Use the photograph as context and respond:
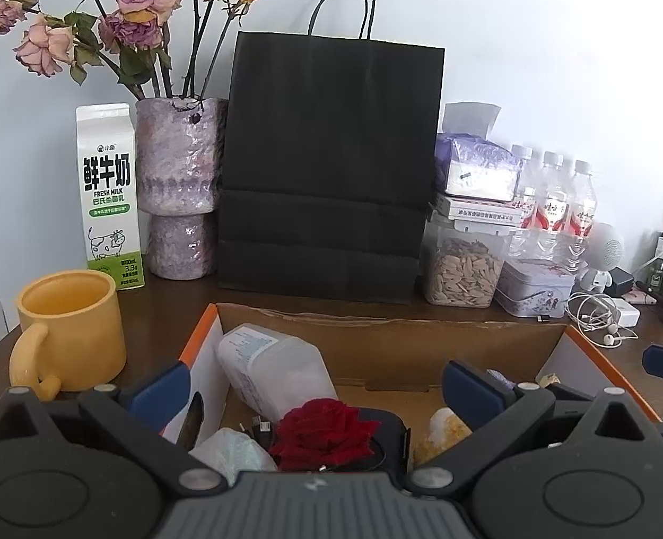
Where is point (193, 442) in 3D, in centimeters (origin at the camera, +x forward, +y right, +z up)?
(21.8, -8.4, -10.7)

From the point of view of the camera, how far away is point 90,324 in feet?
0.87

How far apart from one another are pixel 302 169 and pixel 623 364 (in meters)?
0.47

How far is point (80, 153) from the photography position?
1.198 ft

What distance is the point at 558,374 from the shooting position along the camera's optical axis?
31.6 centimetres

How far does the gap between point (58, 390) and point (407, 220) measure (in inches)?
16.12

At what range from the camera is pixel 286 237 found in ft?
1.58

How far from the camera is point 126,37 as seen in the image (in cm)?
32.0

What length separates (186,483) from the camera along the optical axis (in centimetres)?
5.6

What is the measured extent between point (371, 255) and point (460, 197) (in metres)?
0.13

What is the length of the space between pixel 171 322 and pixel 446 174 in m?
0.35

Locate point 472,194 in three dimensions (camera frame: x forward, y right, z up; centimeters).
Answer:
(44.0, 16.6, 8.8)

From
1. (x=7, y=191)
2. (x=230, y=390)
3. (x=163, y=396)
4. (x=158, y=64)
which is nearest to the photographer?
(x=163, y=396)

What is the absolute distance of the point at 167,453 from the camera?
0.209ft

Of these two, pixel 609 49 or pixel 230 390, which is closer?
pixel 230 390

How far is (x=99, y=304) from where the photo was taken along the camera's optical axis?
271mm

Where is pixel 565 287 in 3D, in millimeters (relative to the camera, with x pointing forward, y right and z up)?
(491, 331, -26)

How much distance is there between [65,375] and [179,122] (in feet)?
1.00

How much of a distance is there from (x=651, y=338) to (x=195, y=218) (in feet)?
2.25

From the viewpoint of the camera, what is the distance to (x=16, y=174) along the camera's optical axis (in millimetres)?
537

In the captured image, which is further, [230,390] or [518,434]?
[230,390]

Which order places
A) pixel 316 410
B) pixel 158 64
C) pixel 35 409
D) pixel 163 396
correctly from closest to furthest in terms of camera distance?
pixel 35 409, pixel 163 396, pixel 316 410, pixel 158 64

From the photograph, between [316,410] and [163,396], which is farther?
[316,410]
